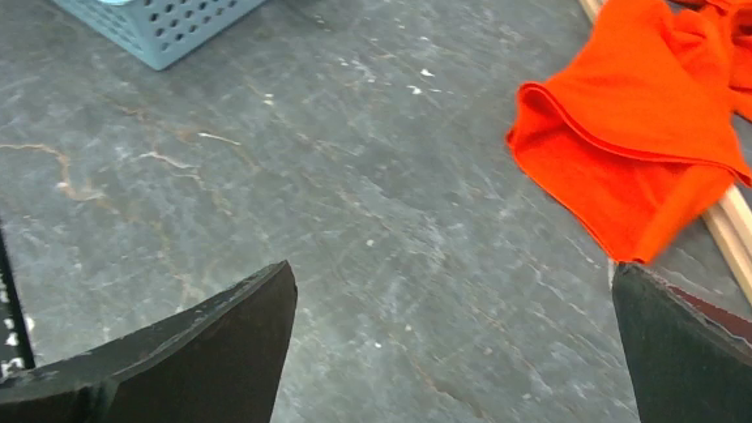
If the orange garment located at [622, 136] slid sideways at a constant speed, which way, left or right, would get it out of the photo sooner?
right
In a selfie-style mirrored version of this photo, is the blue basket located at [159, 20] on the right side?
yes
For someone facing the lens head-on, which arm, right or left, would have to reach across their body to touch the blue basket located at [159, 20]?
left
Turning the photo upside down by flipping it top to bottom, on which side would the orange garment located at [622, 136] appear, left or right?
right
